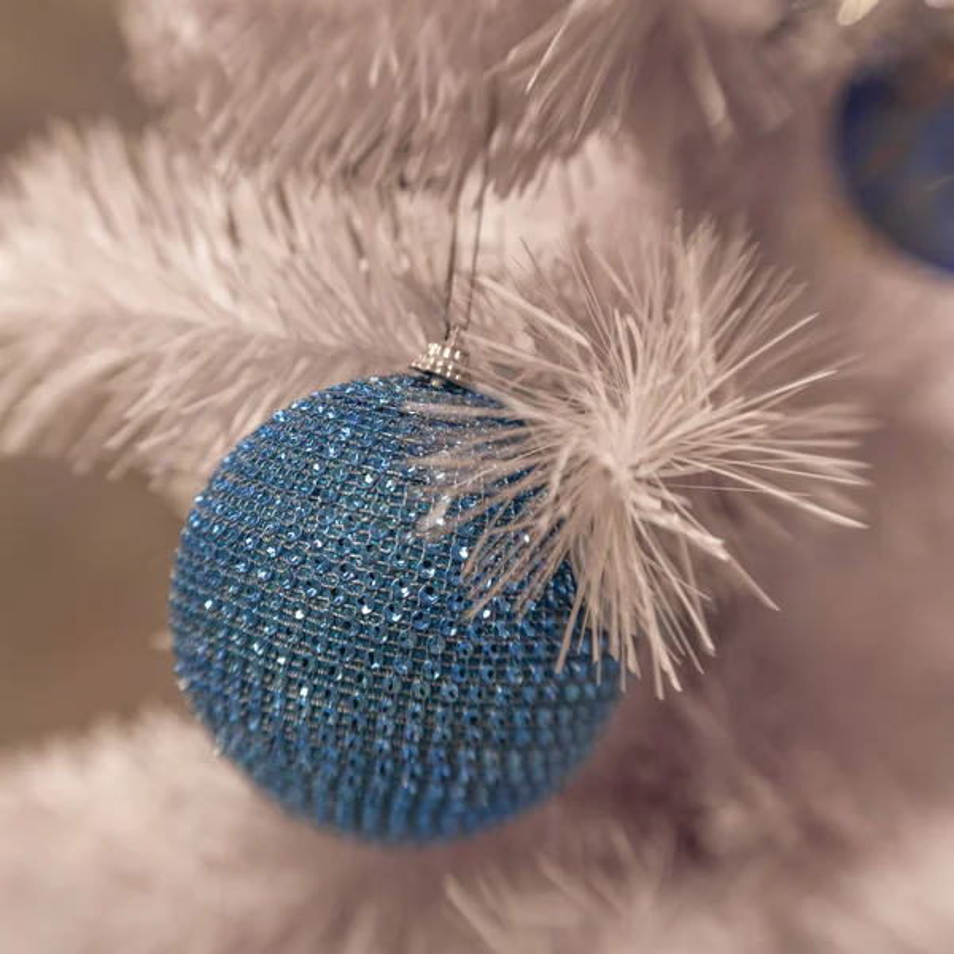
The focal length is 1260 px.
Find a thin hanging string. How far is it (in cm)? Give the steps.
Location: (482, 191)
Edges: (450, 341), (495, 86)
Apparent size = sqrt((495 - 450)^2 + (341 - 86)^2) = 259 px
Actual size ≈ 4.7 cm
Distance = focal length * actual size / apparent size = 1260 * 4.7 / 259 = 22.9 cm
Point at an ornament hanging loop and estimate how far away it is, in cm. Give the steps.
Location: (449, 349)
Edges: (442, 380), (493, 91)
Apparent size = sqrt((493 - 442)^2 + (380 - 91)^2) = 293 px
Actual size ≈ 5.2 cm
Distance = focal length * actual size / apparent size = 1260 * 5.2 / 293 = 22.4 cm
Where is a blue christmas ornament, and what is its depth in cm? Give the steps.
Location: (372, 630)
Edges: (245, 439), (496, 821)
Apparent size = sqrt((496 - 245)^2 + (821 - 439)^2) = 457 px
Actual size ≈ 7.7 cm
Distance = focal length * actual size / apparent size = 1260 * 7.7 / 457 = 21.2 cm
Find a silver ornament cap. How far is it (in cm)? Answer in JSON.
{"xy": [444, 360], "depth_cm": 22.4}
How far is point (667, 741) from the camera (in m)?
0.251
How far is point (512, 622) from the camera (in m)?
0.208
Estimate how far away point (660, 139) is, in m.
0.225
